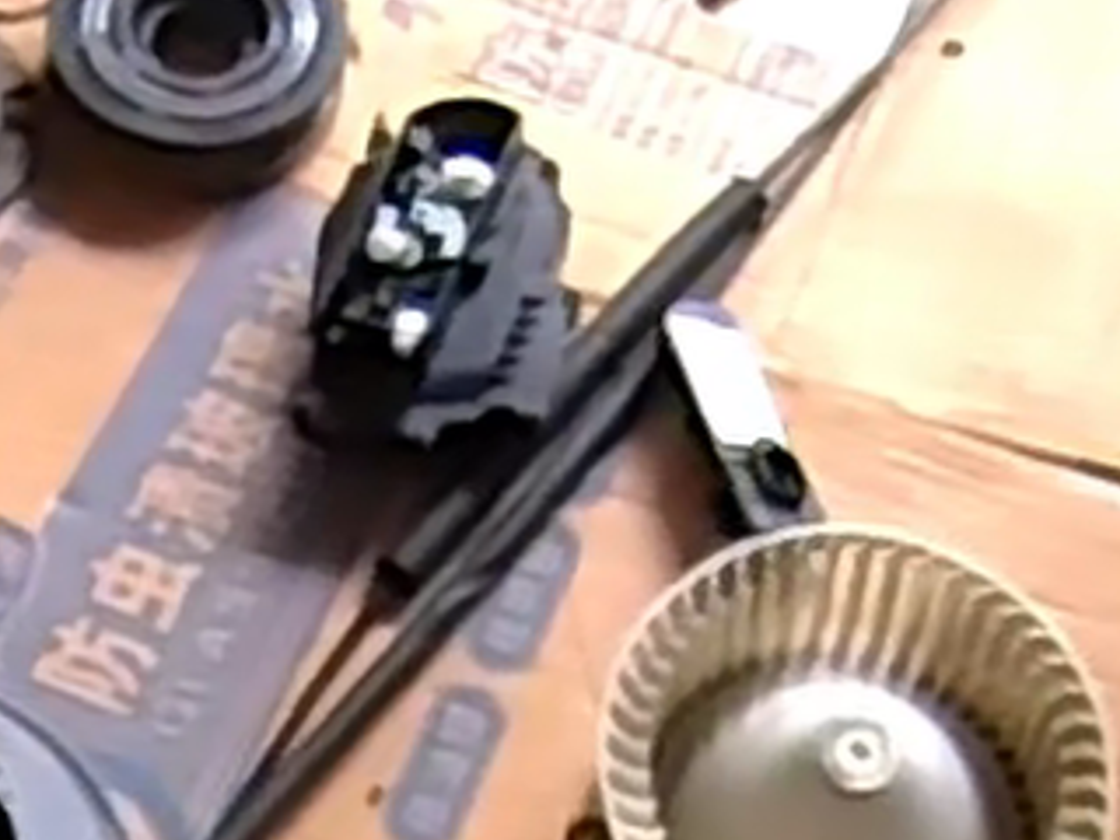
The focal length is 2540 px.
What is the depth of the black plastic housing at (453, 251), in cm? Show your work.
Opposite edges: (431, 100), (431, 448)
Physical size ≈ 11.7 cm
Size in pixels = 448 − 100 = 348 px
Distance = focal length × physical size / size in pixels = 2540 × 11.7 / 348 = 85.4 cm
